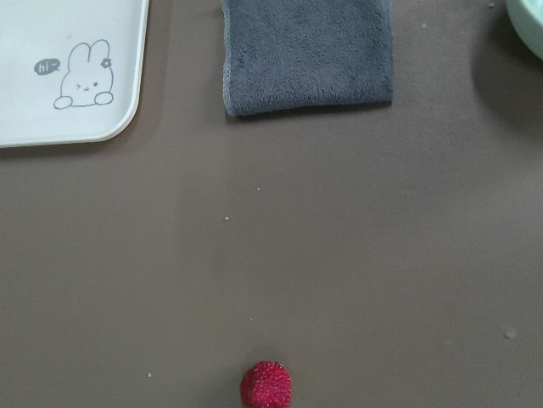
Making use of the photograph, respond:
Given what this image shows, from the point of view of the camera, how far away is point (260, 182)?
28.7 cm

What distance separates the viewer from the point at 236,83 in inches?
11.44

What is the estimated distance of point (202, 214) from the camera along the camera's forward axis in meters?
0.294

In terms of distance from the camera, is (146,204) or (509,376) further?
(146,204)

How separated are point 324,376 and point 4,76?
38.6 cm

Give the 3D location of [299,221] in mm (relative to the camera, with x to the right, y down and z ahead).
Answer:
(19, 13, 275)

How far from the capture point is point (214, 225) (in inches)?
11.40

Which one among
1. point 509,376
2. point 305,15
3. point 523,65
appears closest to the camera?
point 509,376

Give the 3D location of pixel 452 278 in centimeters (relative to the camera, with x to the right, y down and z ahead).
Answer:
(11.2, 4.7, 24.4)

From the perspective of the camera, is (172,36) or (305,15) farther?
(172,36)

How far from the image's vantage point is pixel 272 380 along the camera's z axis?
0.773 feet

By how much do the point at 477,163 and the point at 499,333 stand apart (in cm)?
10.5

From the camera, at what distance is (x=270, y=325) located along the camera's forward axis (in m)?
0.265

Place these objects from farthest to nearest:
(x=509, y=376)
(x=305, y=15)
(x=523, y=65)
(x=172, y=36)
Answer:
(x=172, y=36) → (x=305, y=15) → (x=523, y=65) → (x=509, y=376)

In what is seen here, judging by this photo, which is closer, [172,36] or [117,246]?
[117,246]

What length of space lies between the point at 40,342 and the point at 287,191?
8.87 inches

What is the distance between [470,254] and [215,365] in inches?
7.18

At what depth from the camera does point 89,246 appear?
31.1 cm

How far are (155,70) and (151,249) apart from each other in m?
0.151

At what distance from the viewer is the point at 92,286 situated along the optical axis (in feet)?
0.996

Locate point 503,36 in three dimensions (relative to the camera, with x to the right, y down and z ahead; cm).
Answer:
(15.7, -11.3, 26.6)

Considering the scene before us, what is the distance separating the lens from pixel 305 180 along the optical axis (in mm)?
279

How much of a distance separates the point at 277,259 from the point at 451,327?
0.384ft
